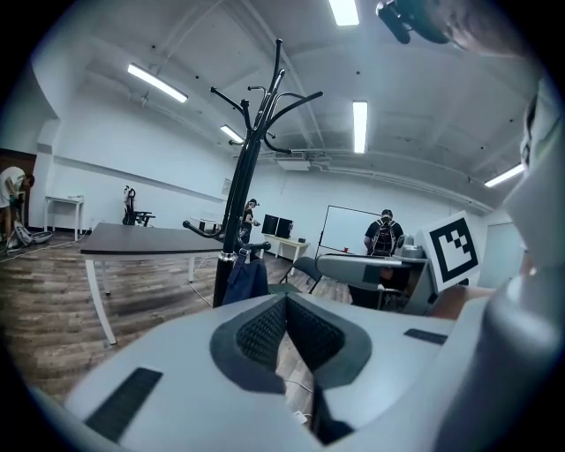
Measured from the camera, the stand at [244, 194] is 0.36 m away.
When point [300, 166] and point [390, 123] are compared by distance to the camera, the closer is point [390, 123].
Measured from the camera, point [372, 160] is 2.84 m away.
Relative to the camera, point [237, 186] sits at a depth of 0.35 m.
The range offset of point [282, 272] beyond point [244, 249] is 2.71 m.
Judging by eye, point [184, 297] is 1.26 m from the camera.
